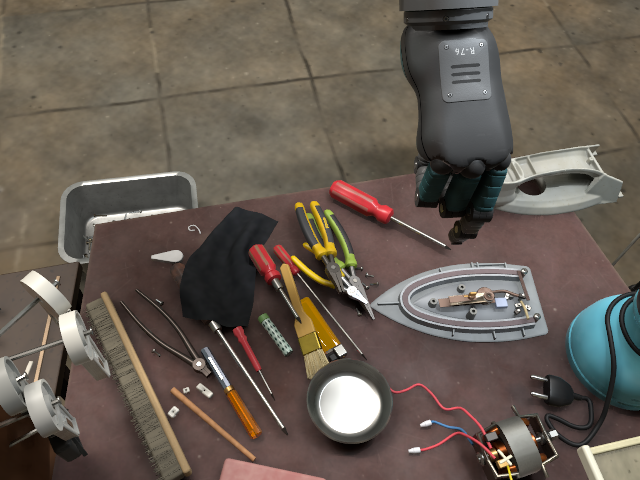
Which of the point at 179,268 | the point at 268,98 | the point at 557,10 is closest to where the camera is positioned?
the point at 179,268

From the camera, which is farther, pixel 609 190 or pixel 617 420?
pixel 609 190

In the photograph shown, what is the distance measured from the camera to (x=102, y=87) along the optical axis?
156.1 cm

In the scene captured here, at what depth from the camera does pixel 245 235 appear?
73.2cm

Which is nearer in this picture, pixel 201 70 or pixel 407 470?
pixel 407 470

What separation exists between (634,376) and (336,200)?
1.300 feet

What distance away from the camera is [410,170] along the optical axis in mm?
1465

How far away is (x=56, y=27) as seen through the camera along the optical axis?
5.502 ft

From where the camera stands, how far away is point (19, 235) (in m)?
1.308

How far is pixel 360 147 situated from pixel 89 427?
40.87 inches

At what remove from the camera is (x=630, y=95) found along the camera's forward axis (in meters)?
1.651

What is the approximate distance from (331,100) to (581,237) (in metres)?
0.939

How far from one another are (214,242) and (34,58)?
3.912 feet

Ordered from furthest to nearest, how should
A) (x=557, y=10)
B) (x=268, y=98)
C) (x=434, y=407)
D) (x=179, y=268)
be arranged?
1. (x=557, y=10)
2. (x=268, y=98)
3. (x=179, y=268)
4. (x=434, y=407)

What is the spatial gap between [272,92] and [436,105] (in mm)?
1244

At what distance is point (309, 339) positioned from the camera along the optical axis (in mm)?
661

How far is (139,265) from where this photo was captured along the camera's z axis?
28.20 inches

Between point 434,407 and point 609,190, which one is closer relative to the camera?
point 434,407

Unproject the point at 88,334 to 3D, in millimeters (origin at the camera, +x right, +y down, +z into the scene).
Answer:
(-183, 75, 470)

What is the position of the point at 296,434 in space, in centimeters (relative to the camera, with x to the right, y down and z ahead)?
(-2.4, 20.2, 61.9)

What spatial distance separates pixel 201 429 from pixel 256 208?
0.935 feet

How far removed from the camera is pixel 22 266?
126.7 centimetres

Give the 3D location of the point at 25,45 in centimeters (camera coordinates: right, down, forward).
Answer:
(-80.6, -53.2, 163.1)
